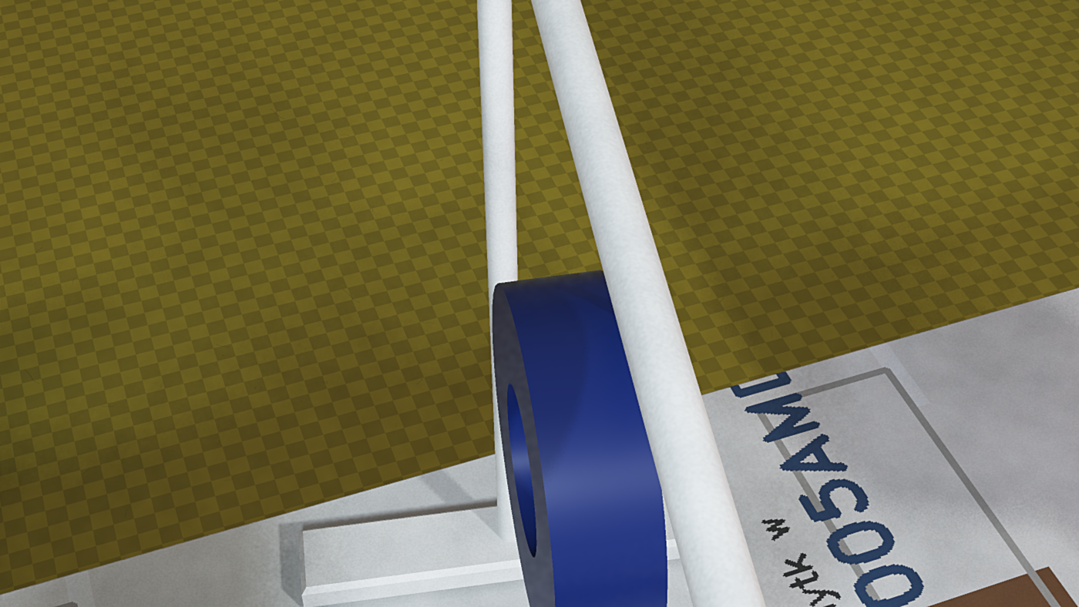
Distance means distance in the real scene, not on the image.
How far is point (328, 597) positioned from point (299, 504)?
98.5 centimetres

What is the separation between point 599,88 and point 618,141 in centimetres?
1.5

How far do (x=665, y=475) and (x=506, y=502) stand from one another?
0.363 meters

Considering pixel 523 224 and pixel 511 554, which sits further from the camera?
pixel 523 224

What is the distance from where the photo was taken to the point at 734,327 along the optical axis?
67.93 inches

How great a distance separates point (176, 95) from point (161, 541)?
71.1cm

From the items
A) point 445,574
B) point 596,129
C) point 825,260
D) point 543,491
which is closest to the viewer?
point 543,491

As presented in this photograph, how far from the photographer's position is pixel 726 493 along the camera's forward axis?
0.723ft

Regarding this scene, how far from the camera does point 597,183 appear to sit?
267 millimetres

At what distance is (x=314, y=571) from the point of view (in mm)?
590

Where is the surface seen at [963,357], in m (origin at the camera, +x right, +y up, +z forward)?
(0.182, -0.023, 0.682)

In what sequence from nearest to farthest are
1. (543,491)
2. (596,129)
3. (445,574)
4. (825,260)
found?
(543,491)
(596,129)
(445,574)
(825,260)

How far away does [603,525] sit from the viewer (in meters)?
0.256

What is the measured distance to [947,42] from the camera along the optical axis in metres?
2.097

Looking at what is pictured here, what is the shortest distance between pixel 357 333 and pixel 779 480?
1.127m

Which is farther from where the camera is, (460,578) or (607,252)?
(460,578)

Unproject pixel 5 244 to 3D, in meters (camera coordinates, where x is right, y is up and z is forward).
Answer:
(-0.615, 0.068, 1.828)

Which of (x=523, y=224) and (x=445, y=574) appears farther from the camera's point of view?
(x=523, y=224)

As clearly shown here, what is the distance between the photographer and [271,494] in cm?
156.6

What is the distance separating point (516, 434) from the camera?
0.304m

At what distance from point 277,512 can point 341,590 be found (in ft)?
3.233

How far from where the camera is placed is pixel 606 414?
0.845 feet

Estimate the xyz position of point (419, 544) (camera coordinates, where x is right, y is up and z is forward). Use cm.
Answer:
(-4.5, -9.1, 59.8)
